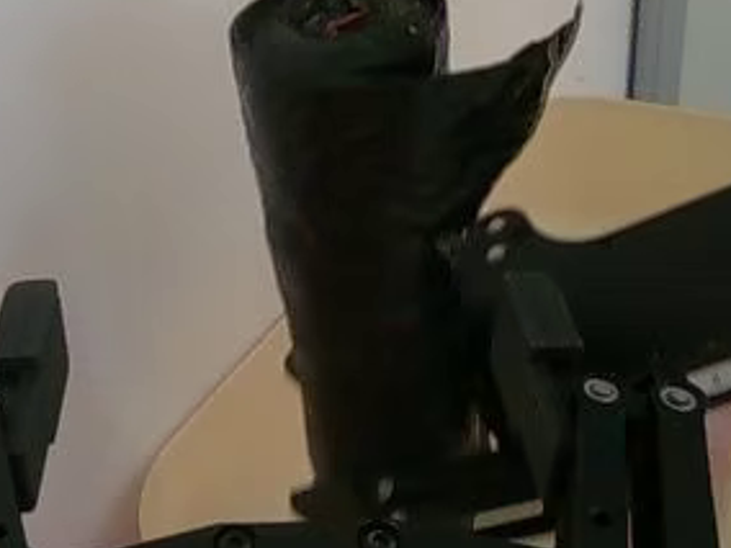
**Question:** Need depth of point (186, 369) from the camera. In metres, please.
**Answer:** 0.350

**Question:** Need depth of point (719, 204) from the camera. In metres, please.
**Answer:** 0.251

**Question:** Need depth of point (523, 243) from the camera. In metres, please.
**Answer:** 0.276

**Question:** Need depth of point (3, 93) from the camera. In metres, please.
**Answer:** 0.244

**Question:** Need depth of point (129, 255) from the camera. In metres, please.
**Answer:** 0.308

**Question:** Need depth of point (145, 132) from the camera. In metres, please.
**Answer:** 0.300

